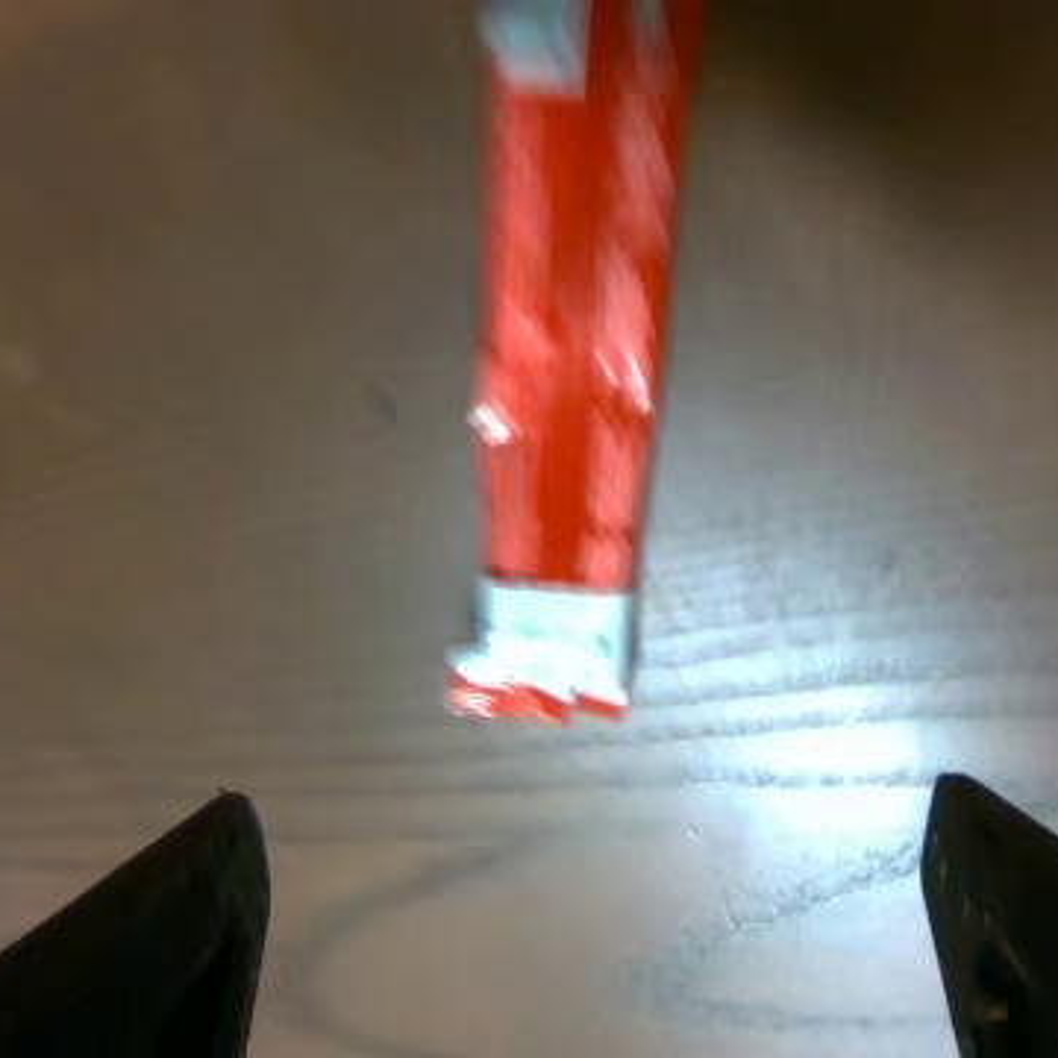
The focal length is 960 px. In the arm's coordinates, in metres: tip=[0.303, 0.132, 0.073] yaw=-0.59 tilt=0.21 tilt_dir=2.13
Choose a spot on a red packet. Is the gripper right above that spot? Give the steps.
Red packet: pixel (595, 57)
Spot straight below the gripper: (670, 561)
Offset right in the image ≈ -0.012 m
Offset up in the image ≈ 0.082 m
Image right, in the arm's axes = (cos(yaw), sin(yaw)) = (cos(-0.59), sin(-0.59)) = (0.831, -0.556)
Image up, in the arm's axes = (-sin(yaw), cos(yaw)) = (0.556, 0.831)
Move = offset right * image right + offset up * image up = -0.012 * (0.831, -0.556) + 0.082 * (0.556, 0.831) = (0.036, 0.075) m
Target = tip + move = (0.303, 0.132) + (0.036, 0.075) = (0.339, 0.207) m
Distance to move = sqrt(0.036^2 + 0.075^2) = 0.083 m
Lined up (within 0.02 m)? 0.083 >= 0.02, so no
